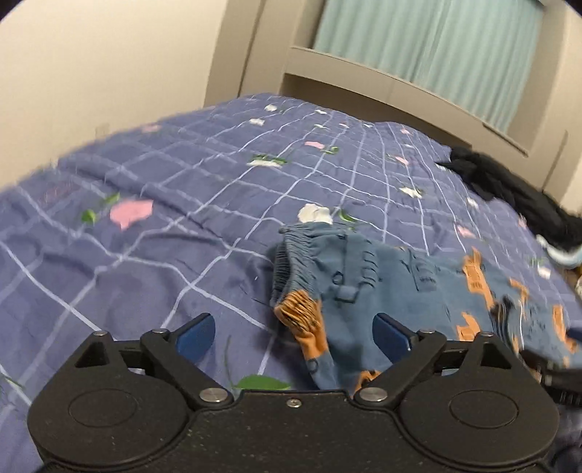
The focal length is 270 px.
The point at <94, 91> lies at roughly 80.4 cm from the camera.
The gathered elastic waistband at <291, 262> lies at roughly 18.8 cm from the camera.
The point at <235, 177> lies at roughly 34.6 cm from the camera.
The point at <362, 350> lies at roughly 16.4 cm from the camera.
The point at <206, 233> lies at roughly 24.5 cm from the camera.
